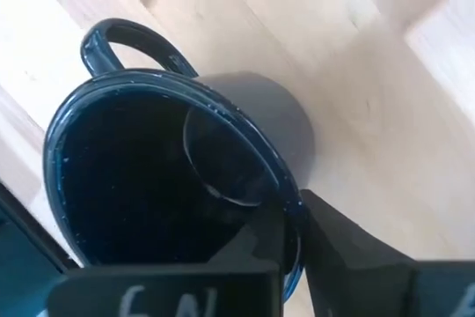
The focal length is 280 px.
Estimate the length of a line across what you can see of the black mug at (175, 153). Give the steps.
Real span ≈ 12.9 cm
Edge pixels: (46, 132), (307, 176)
Apparent span = √((307 − 46)² + (176 − 132)²) = 265 px
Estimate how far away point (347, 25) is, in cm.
14.7
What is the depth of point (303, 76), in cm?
16.1
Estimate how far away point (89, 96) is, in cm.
9.3
